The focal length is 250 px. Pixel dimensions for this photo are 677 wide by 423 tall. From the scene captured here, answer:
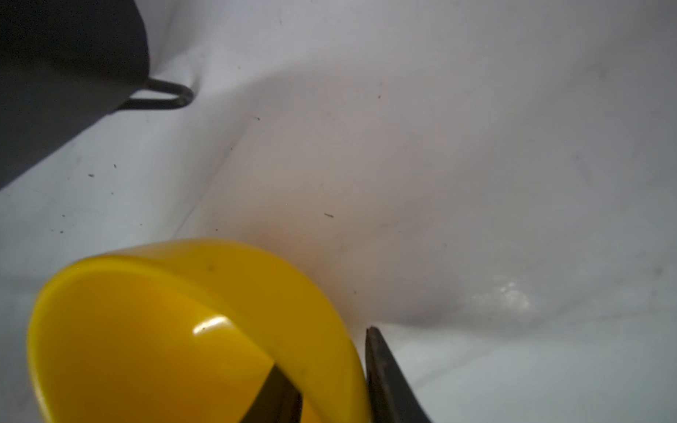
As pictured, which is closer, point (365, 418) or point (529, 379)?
point (365, 418)

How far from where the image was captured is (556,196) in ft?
0.266

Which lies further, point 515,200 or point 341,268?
point 341,268

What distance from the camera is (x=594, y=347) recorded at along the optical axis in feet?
0.296

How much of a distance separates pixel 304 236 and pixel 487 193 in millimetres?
72

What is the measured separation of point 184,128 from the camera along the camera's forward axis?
0.107m

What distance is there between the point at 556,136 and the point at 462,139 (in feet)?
0.086

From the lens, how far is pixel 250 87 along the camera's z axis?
9.5 centimetres

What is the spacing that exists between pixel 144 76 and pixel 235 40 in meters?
0.034

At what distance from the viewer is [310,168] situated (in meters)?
0.098

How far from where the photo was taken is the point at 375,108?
86mm

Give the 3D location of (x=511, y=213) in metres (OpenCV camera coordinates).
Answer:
(0.059, 0.000, 0.086)

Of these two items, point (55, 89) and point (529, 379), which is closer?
point (55, 89)

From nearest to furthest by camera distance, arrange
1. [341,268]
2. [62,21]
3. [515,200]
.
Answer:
1. [62,21]
2. [515,200]
3. [341,268]

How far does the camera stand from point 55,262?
0.520 feet

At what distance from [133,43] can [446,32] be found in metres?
0.095

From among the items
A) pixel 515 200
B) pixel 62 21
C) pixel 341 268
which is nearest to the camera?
pixel 62 21

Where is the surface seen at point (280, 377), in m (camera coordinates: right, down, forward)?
(-0.017, 0.044, 0.071)

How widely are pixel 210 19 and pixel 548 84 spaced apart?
0.387 ft

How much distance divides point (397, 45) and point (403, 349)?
0.112 metres

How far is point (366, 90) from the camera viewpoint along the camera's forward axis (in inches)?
3.36

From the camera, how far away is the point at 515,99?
0.077 m

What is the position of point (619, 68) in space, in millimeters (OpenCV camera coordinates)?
(78, -37, 69)
